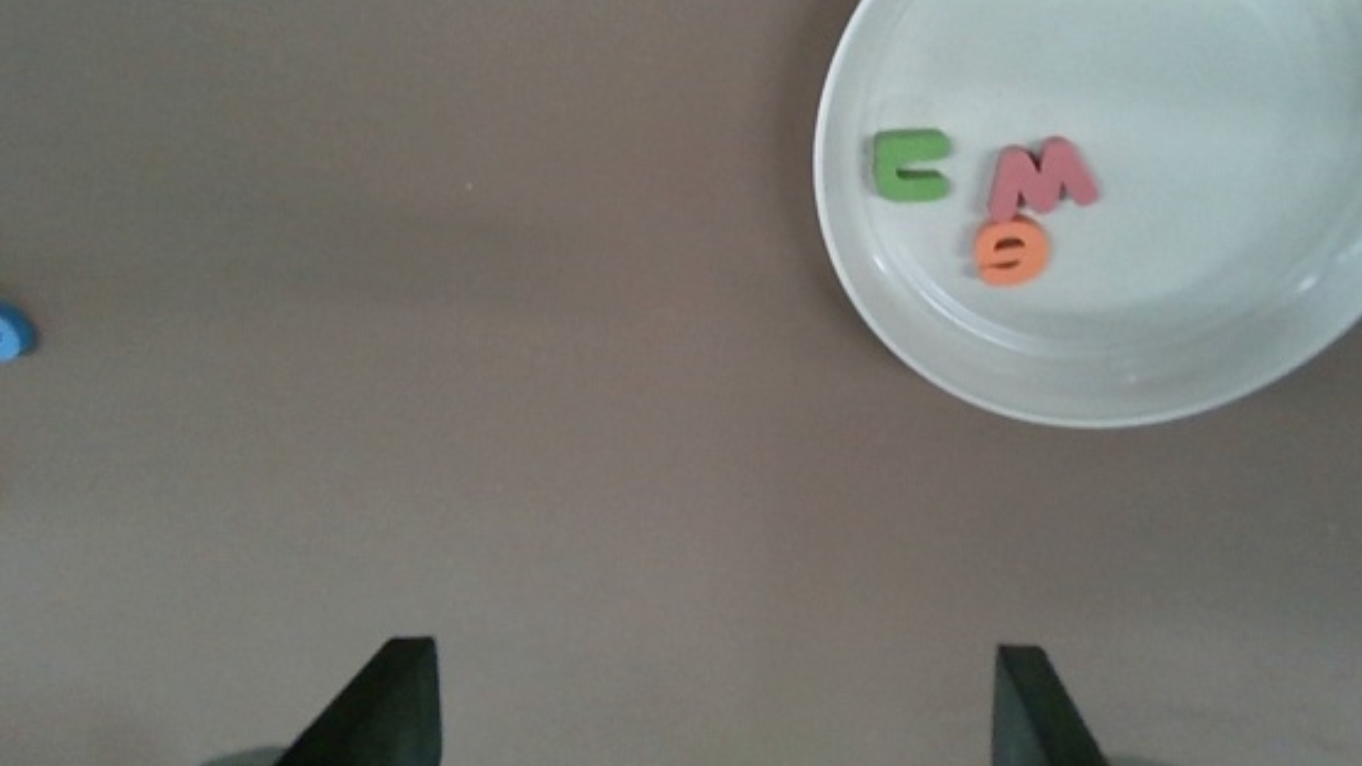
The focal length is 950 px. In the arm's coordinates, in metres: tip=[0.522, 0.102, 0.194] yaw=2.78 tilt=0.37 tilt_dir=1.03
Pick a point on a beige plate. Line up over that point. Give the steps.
Beige plate: at (1148, 115)
Going straight down, the gripper lands at: (788, 230)
Error right in the image ≈ 0.119 m
Error up in the image ≈ 0.045 m
Image right, in the arm's axes = (cos(yaw), sin(yaw)) = (cos(2.78), sin(2.78)) = (-0.935, 0.354)
Image up, in the arm's axes = (-sin(yaw), cos(yaw)) = (-0.354, -0.935)
Move = error right · image right + error up · image up = 0.119 · (-0.935, 0.354) + 0.045 · (-0.354, -0.935) = (-0.127, 0.000) m
Goal = tip + move = (0.522, 0.102) + (-0.127, 0.000) = (0.395, 0.102) m
Distance to move = √((-0.127)² + 0.000²) = 0.127 m
Lined up to begin with (within 0.02 m)? 0.127 ≥ 0.02, so no
